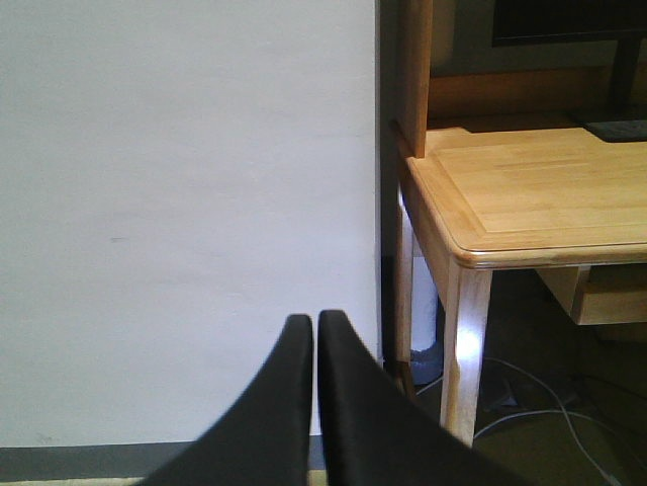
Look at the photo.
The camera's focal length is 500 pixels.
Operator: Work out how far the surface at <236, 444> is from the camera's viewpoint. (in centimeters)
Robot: 6.7 cm
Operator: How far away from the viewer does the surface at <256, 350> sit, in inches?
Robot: 38.4 in
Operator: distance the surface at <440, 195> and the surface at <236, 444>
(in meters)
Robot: 0.627 m
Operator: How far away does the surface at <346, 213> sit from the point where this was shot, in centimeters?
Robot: 84.2 cm
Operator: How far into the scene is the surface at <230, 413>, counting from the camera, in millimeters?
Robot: 76 mm
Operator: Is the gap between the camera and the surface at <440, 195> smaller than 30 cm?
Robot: No
